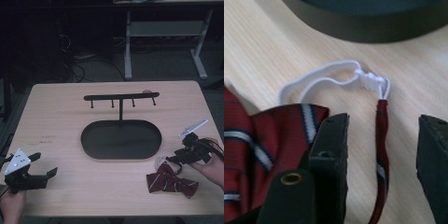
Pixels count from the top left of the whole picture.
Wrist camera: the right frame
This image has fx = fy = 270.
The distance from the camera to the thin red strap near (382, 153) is 0.13 m.
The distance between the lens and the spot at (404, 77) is 0.15 m.
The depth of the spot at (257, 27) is 0.17 m.
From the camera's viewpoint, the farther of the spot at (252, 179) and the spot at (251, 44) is the spot at (251, 44).
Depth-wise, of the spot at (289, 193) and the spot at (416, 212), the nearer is the spot at (289, 193).
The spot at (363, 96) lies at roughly 0.15 m from the camera.
